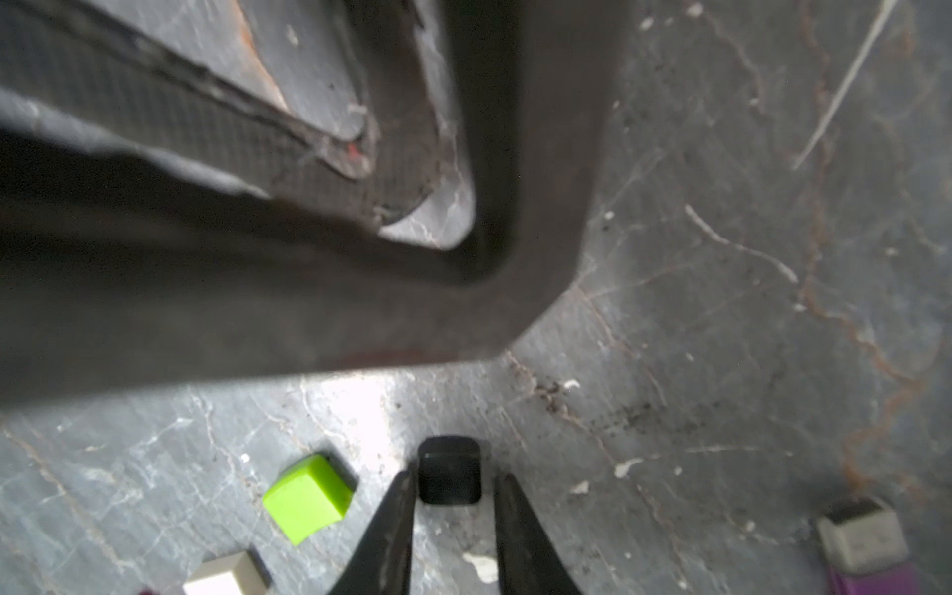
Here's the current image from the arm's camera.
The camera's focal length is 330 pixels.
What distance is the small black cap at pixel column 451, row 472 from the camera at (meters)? 0.09 m
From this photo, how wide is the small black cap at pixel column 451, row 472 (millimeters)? 17 mm
